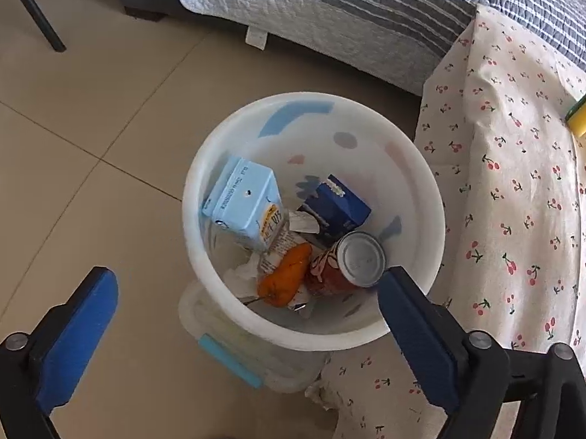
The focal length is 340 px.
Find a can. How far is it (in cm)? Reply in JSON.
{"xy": [348, 262], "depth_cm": 27.0}
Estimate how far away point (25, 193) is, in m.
0.549
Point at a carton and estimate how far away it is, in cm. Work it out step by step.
Location: (244, 196)
Edges: (231, 234), (267, 167)
Size in the image = √((267 - 231)² + (234 - 167)²) = 76 px
Actual size ≈ 5.3 cm
Distance from the camera = focal length × actual size / size in the image = 340 × 5.3 / 76 = 23.7 cm
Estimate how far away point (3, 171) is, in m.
0.567
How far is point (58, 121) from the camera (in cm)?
62.9
